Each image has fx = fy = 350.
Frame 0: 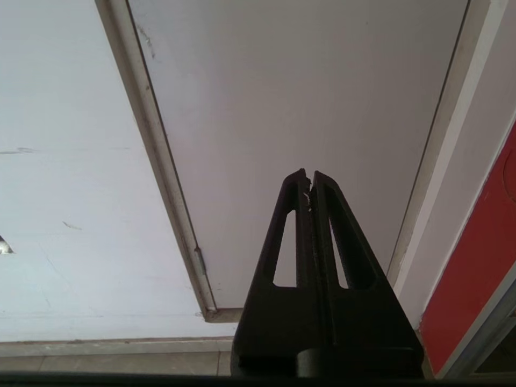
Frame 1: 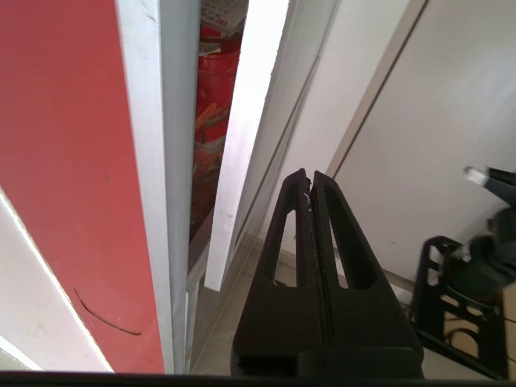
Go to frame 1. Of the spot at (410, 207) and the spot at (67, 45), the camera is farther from the spot at (410, 207).
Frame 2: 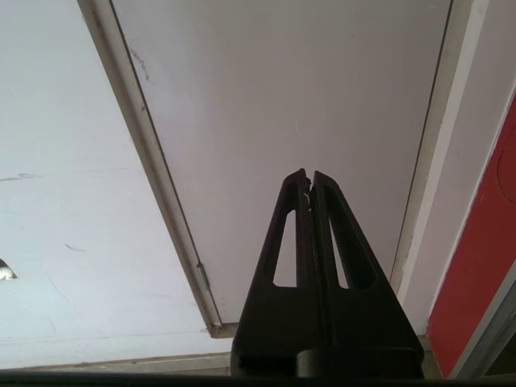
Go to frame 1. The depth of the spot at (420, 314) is 54.0 cm.
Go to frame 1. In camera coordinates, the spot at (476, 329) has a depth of 56.6 cm.
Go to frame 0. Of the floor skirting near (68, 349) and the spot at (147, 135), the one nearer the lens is the spot at (147, 135).
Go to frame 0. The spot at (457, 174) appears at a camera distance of 67.1 cm.
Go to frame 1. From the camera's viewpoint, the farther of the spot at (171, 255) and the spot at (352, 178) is the spot at (352, 178).
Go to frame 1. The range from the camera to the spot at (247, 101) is 23.1 cm.
